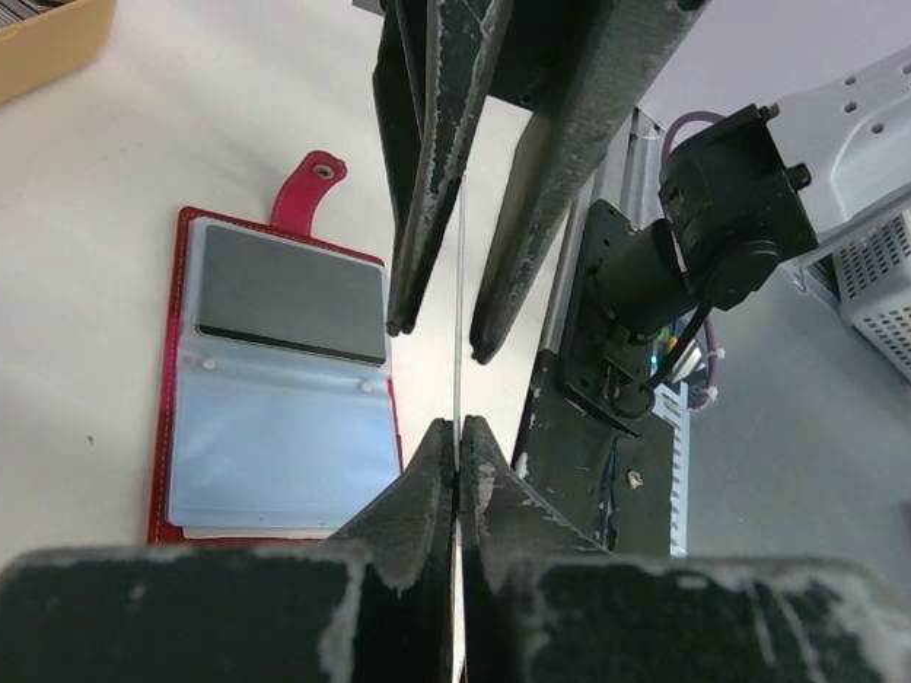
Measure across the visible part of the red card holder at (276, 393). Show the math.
Actual size ≈ 9.7 cm
Opposite edges: (165, 347), (389, 347)
Apparent size = 389 - 165 = 224 px
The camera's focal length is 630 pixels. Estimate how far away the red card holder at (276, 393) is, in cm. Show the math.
Distance = focal length × actual size / apparent size = 630 × 9.7 / 224 = 27.3 cm
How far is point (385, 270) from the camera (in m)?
0.323
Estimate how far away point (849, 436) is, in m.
0.591
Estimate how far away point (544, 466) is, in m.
0.343
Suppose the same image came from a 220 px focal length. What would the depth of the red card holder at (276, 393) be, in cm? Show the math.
Distance = focal length × actual size / apparent size = 220 × 9.7 / 224 = 9.5 cm
